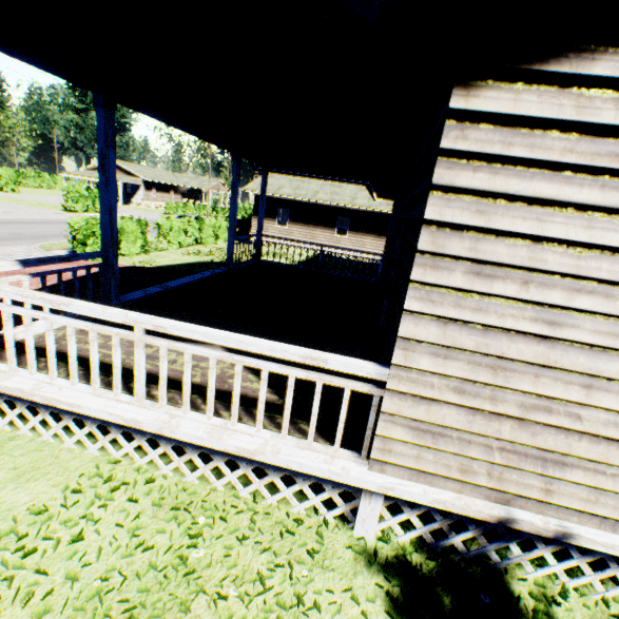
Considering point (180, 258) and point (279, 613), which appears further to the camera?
point (180, 258)

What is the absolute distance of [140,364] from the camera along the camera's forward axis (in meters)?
3.42

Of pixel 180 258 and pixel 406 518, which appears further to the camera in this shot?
pixel 180 258

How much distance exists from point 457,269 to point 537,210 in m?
0.64

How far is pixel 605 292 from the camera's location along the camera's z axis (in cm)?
231

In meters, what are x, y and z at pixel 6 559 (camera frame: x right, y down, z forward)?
(-2.35, 1.94, 2.69)

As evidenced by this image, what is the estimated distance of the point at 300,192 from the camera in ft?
88.4

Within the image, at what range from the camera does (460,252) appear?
2.45 meters

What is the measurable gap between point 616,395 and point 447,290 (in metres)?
1.48

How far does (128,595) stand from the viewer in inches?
103

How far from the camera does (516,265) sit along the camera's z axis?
240cm

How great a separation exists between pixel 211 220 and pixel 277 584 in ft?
85.0

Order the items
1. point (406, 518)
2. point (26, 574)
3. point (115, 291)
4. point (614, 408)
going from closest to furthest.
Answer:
1. point (614, 408)
2. point (26, 574)
3. point (406, 518)
4. point (115, 291)

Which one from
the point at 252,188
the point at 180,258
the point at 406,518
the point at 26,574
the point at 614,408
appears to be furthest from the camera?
the point at 252,188

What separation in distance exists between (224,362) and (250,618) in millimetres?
2977

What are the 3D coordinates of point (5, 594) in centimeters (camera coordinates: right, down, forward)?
(-222, 209, 253)

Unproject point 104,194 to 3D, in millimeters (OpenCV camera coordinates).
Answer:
(-3403, -1916, 5730)

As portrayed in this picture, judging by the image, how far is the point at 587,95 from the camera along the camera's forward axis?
6.78 ft

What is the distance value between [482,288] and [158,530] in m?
3.49

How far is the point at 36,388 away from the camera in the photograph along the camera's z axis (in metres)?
3.63

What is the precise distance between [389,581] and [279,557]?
3.21 ft

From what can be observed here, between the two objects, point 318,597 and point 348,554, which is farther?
point 348,554

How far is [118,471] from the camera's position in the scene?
3706mm
